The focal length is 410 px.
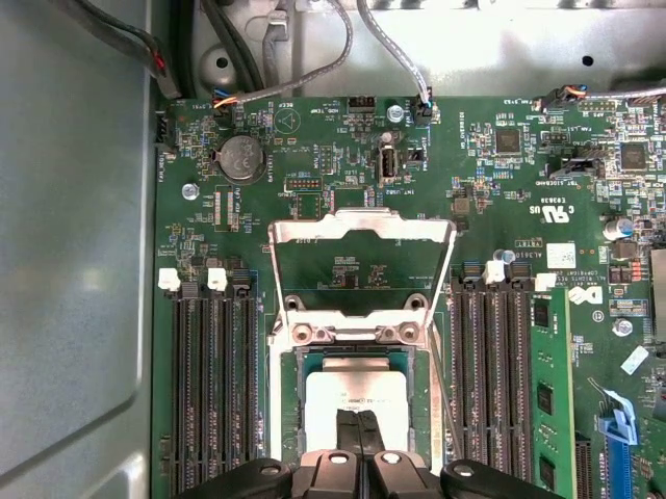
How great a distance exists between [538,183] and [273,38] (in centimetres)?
14.9

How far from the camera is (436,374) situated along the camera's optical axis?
0.181 m

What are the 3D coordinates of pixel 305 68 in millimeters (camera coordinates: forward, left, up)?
(209, 14, 95)

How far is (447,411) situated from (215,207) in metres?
0.138

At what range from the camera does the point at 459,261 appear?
186mm

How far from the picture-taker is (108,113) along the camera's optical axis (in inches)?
6.13

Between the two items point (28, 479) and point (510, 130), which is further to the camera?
point (510, 130)

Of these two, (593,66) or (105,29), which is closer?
(105,29)

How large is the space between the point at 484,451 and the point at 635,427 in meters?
0.061

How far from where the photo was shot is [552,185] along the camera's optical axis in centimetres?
18.8

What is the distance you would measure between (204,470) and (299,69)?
19.6 centimetres

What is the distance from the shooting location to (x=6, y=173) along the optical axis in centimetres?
10.6

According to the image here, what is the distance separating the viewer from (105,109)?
153 mm

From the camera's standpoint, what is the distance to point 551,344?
0.530 feet

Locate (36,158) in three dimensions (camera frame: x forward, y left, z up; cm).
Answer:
(11.7, 8.5, 2.8)

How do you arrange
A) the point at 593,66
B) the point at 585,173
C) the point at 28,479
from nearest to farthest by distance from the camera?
the point at 28,479
the point at 585,173
the point at 593,66

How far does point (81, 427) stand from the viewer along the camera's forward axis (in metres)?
0.136

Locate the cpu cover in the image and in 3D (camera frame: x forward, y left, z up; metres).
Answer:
(361,220), at (0.128, -0.009, 0.011)
